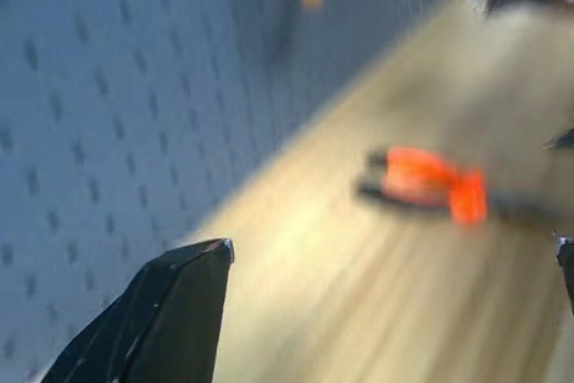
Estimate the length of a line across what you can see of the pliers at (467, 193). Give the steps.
True size: about 14.5 cm
Endpoints: (367, 167), (563, 218)
Apparent size = sqrt((563 - 367)^2 + (218 - 167)^2) = 203 px
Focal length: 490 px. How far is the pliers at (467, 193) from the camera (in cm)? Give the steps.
Depth = focal length * true size / apparent size = 490 * 14.5 / 203 = 35.0 cm
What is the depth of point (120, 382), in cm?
6.1
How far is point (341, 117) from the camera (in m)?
0.415
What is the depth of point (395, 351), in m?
0.271
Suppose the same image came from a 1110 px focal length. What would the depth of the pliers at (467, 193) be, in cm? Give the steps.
Depth = focal length * true size / apparent size = 1110 * 14.5 / 203 = 79.3 cm
